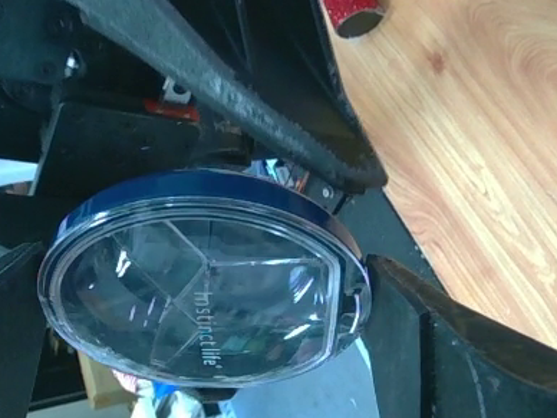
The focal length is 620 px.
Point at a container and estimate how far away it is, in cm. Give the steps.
Location: (204, 298)
Edge pixels: (37, 291), (365, 269)
Apparent size = sqrt((365 - 37)^2 + (291 - 269)^2) = 329 px
Actual size: about 6.9 cm
Distance = focal length * actual size / apparent size = 620 * 6.9 / 329 = 13.0 cm
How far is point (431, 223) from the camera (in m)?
0.46
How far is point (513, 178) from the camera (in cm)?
39.2
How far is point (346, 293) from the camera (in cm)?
12.9
